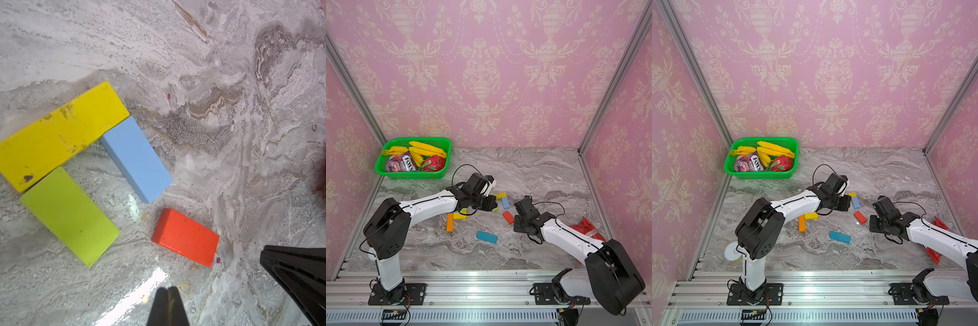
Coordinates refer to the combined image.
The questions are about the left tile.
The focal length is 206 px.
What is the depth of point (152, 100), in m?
0.186
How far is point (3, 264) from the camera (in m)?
0.128
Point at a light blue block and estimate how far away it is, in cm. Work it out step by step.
Location: (135, 158)
Opposite edges: (114, 127), (160, 194)
Apparent span = √((160 − 114)² + (194 − 127)²) = 81 px
True span ≈ 6.0 cm
Depth = focal length × true span / apparent span = 206 × 6.0 / 81 = 15.3 cm
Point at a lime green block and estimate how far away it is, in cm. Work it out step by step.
Location: (69, 216)
Opposite edges: (39, 181), (105, 251)
Apparent span = √((105 − 39)² + (251 − 181)²) = 96 px
True span ≈ 6.0 cm
Depth = focal length × true span / apparent span = 206 × 6.0 / 96 = 12.9 cm
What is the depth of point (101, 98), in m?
0.150
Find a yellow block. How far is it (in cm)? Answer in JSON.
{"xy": [56, 136], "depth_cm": 13.4}
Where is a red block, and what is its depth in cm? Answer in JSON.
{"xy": [185, 236], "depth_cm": 17.7}
